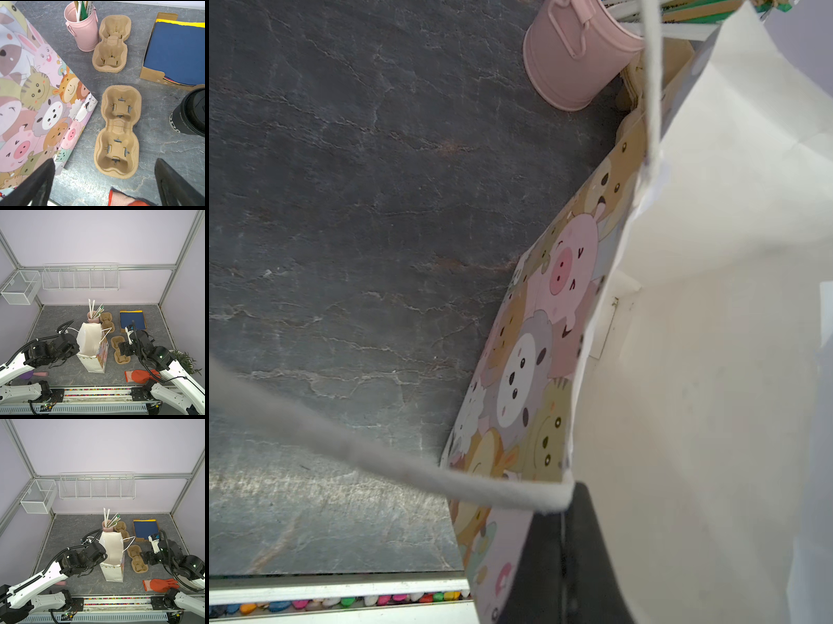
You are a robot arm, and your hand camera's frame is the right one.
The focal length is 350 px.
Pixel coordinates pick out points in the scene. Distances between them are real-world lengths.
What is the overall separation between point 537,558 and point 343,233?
28.9 cm

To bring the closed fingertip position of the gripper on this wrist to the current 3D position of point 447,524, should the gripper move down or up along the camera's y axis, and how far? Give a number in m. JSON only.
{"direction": "down", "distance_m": 0.126}

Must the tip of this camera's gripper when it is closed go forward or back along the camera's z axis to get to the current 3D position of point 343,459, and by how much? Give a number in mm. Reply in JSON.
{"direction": "forward", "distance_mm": 193}

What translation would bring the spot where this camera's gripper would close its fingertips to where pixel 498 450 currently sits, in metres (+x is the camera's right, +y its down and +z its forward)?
(-0.018, 0.008, 0.063)

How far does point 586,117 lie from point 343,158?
0.253 meters

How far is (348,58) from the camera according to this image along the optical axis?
30.1 centimetres

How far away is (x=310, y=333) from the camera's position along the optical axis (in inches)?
11.30

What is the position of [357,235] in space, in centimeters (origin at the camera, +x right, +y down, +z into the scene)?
(-13.0, -5.8, 30.0)

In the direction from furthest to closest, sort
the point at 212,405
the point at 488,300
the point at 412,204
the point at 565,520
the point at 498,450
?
the point at 488,300 > the point at 412,204 > the point at 212,405 > the point at 498,450 > the point at 565,520

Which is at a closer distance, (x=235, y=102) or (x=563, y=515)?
(x=563, y=515)

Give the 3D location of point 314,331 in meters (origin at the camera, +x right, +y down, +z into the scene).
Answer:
(-0.157, 0.014, 0.288)

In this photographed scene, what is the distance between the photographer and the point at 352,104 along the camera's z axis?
30.1 cm

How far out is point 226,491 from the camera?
0.266 metres

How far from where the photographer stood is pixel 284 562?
0.909ft

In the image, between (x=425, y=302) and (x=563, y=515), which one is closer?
(x=563, y=515)

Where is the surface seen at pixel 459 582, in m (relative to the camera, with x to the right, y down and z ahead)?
(-0.053, 0.227, 0.327)

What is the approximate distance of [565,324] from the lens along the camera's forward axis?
12.3 cm

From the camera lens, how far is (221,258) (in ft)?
0.879

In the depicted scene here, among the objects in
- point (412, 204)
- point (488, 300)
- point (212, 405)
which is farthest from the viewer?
point (488, 300)

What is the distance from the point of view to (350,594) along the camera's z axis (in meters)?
0.294

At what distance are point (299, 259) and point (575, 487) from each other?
278 millimetres

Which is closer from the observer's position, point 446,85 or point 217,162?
point 217,162

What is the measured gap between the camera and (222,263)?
0.268m

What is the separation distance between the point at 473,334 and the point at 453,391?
1.98 inches

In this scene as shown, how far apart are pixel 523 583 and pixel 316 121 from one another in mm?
333

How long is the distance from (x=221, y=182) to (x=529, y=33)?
0.954ft

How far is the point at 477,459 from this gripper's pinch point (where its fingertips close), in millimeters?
102
